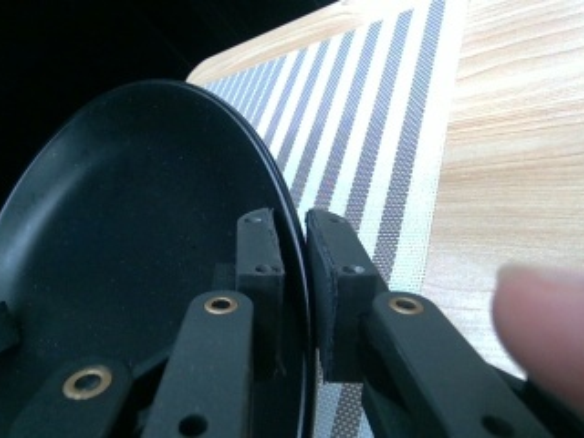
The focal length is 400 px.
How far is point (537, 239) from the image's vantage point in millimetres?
165

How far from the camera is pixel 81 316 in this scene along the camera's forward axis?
0.561 ft

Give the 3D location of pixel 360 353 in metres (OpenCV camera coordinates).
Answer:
(0.013, 0.026, 0.078)

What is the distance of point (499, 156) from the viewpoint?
0.19m

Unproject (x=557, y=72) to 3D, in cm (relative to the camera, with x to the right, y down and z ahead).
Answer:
(12.6, -7.0, 20.0)

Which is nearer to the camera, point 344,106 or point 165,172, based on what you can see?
point 165,172

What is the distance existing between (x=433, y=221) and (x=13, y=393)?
0.674 ft

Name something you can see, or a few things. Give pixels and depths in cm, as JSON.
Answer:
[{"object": "plate", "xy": [126, 265], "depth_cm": 17.7}]

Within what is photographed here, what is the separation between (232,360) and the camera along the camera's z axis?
2.25 inches

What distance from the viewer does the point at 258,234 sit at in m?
0.09

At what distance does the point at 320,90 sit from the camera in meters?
0.30

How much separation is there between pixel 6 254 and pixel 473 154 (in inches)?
9.81

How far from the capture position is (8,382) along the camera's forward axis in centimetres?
16.6

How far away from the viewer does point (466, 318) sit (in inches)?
6.44

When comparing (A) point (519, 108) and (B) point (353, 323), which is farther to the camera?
(A) point (519, 108)

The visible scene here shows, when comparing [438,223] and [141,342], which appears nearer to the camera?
[141,342]

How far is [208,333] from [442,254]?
14.5cm

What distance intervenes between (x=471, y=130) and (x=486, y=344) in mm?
108
